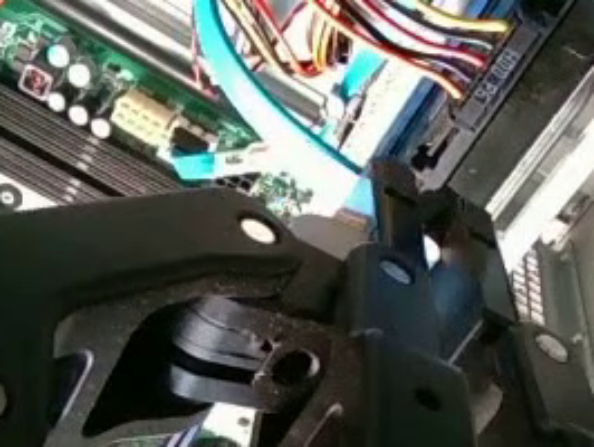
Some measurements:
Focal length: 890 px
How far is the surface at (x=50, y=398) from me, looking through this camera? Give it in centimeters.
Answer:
7.7 centimeters
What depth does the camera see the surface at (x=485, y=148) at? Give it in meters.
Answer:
0.184 meters
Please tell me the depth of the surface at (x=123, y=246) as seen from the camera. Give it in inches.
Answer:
3.9 inches
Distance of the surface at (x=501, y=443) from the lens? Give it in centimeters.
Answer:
11.0 centimeters
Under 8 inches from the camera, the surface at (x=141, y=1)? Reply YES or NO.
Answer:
NO
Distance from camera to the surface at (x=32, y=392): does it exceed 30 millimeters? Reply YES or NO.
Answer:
YES
